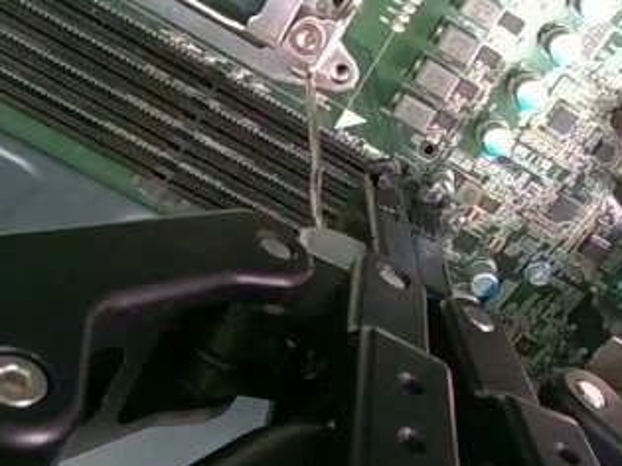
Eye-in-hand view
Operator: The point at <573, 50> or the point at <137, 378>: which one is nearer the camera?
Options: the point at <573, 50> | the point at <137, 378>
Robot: the point at <137, 378>
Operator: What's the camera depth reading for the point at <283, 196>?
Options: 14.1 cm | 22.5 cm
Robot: 22.5 cm
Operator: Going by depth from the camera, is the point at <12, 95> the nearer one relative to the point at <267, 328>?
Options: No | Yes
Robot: No
